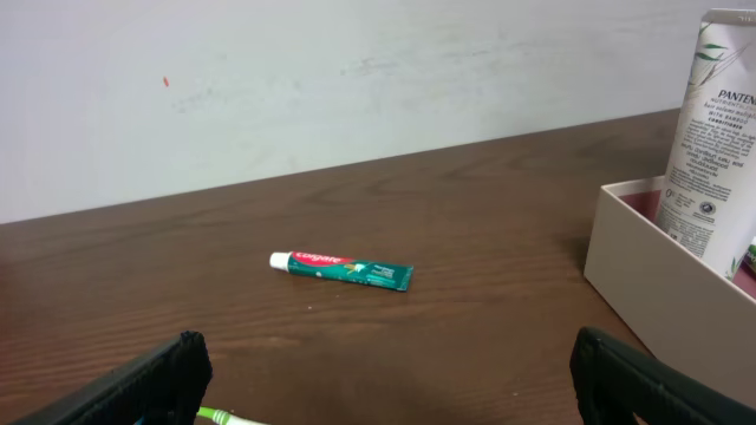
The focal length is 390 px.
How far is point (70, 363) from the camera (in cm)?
33.5
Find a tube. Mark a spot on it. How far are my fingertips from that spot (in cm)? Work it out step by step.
Where the fingertips would meet: at (377, 349), depth ≈ 9.5 cm
Tube: at (382, 275), depth ≈ 36.3 cm
Forward = object depth - fingertip depth = 36.3 - 9.5 = 26.8 cm
Right of the fingertips ≈ 0.2 cm
Down from the fingertips ≈ 2.5 cm
Total distance = √(forward² + right² + down²) = √(26.8² + 0.2² + 2.5²) = 26.9 cm
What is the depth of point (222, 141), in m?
0.581
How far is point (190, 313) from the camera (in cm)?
37.0
